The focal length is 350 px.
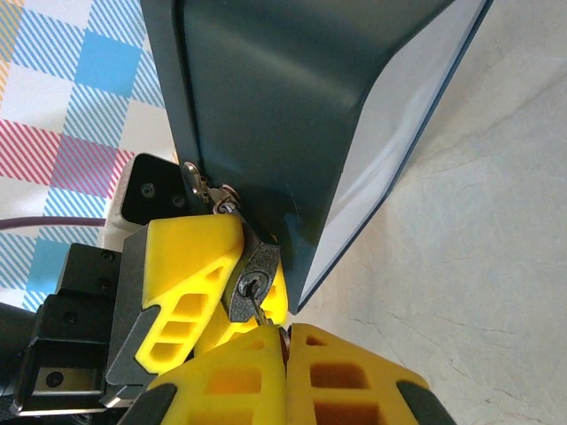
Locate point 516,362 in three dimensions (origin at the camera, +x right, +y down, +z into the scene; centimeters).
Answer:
(10.5, 6.6, 15.2)

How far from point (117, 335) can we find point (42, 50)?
0.613 metres

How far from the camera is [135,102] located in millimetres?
598

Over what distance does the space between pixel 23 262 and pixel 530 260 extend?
669mm

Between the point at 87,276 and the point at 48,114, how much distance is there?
1.731 feet

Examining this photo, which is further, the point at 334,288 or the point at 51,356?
the point at 334,288

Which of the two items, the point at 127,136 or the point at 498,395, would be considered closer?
the point at 498,395

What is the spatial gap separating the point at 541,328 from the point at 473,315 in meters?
0.033

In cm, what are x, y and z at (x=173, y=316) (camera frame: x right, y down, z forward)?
(-3.5, 3.4, 11.4)

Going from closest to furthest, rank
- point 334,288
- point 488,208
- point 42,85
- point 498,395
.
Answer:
point 498,395, point 488,208, point 334,288, point 42,85

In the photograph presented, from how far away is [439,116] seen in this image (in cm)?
23.1

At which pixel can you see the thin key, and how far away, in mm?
[262,312], 129 mm

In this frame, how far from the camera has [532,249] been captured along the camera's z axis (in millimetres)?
156

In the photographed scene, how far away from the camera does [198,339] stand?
5.31 inches

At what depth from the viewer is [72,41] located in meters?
0.561

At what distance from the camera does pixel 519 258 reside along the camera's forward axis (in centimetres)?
16.0

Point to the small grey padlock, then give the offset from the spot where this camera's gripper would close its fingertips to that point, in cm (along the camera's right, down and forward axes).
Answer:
(254, 282), offset (-1.0, -1.1, 2.8)

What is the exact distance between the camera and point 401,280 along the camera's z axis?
0.232m

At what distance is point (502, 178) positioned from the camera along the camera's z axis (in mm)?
178
